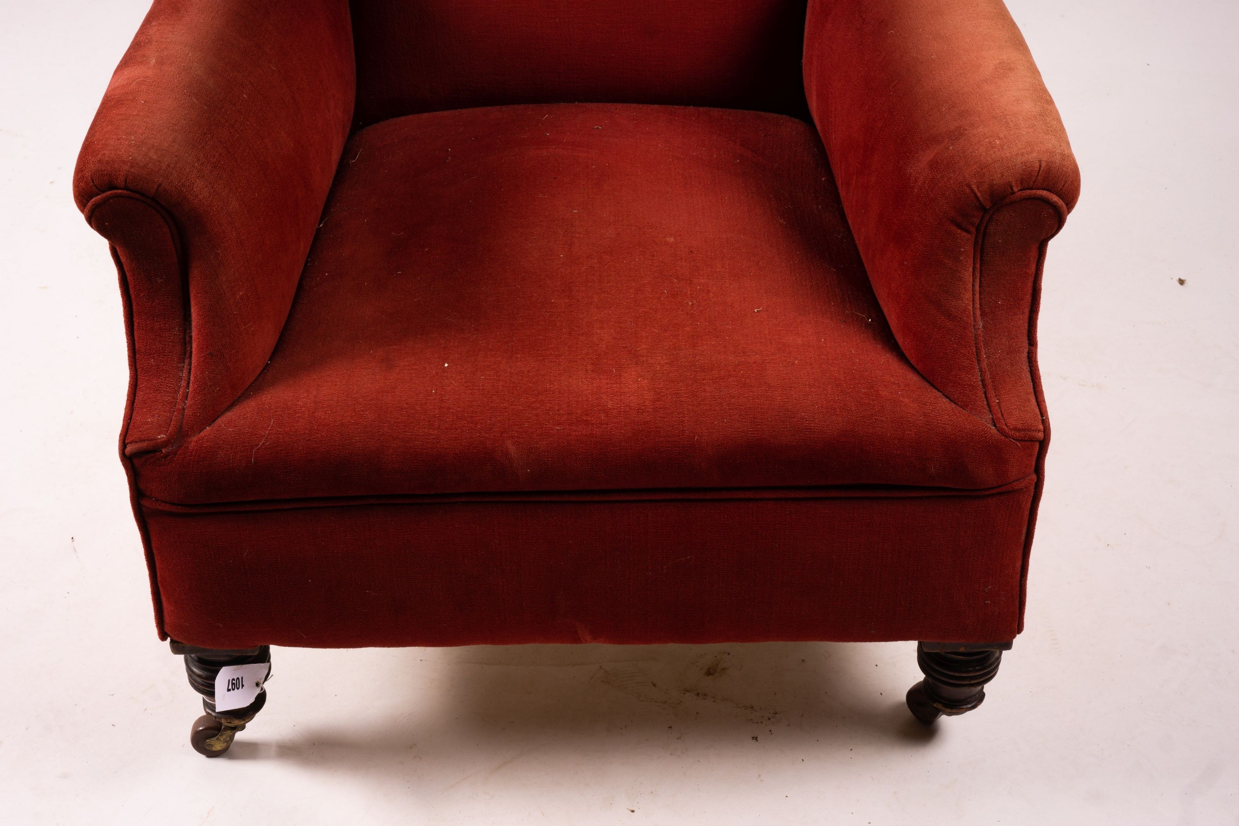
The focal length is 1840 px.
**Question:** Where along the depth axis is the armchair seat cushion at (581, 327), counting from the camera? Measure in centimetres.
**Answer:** 127.7 centimetres.

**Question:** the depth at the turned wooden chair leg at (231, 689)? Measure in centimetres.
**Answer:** 133.5 centimetres.

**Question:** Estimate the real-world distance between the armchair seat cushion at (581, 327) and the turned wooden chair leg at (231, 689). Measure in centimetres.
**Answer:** 36.8 centimetres.

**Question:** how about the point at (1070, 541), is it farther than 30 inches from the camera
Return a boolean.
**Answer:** True

